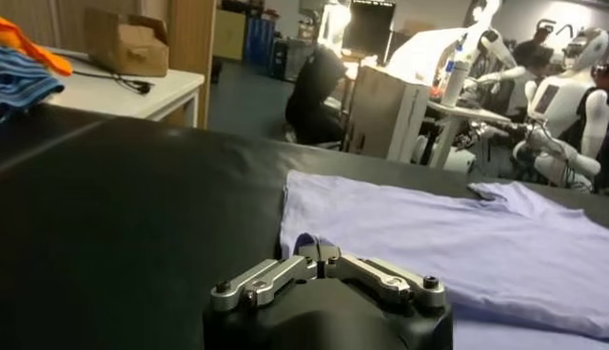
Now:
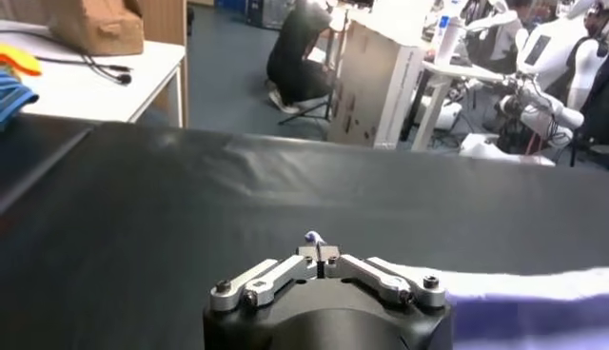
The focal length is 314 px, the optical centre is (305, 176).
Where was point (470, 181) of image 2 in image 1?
[465, 190]
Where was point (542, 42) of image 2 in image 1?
[551, 92]
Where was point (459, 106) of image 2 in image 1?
[472, 156]
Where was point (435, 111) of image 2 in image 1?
[444, 151]
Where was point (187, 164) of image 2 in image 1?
[186, 151]
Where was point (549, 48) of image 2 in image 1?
[558, 97]
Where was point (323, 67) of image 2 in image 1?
[338, 112]
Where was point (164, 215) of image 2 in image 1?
[154, 184]
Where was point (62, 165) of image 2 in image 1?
[71, 141]
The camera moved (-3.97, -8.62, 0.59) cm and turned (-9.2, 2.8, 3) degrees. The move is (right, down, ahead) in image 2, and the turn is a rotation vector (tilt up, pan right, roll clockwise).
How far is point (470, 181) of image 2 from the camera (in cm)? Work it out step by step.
In image 1: (465, 190)
Lens distortion: small
With the camera's turn undone = (465, 190) rotated by (9.2, -2.8, -3) degrees = (446, 132)
Disparity in y = 132 - 181 = -49 px
Pixels from centre = 132 - 176 = -44 px
Depth = (focal length * move down - pixels from centre * move ahead) / disparity = (314 * (-8.62) - (-44) * 0.59) / (-49) = (-2706.68 - (-25.96)) / (-49) = -2680.72 / (-49) = 54.7 cm
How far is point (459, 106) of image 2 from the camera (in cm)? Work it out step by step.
In image 1: (472, 156)
Lens distortion: small
With the camera's turn undone = (472, 156) rotated by (9.2, -2.8, -3) degrees = (454, 97)
Disparity in y = 97 - 106 = -9 px, too small to triangulate
Depth by eye: about 297.1 cm
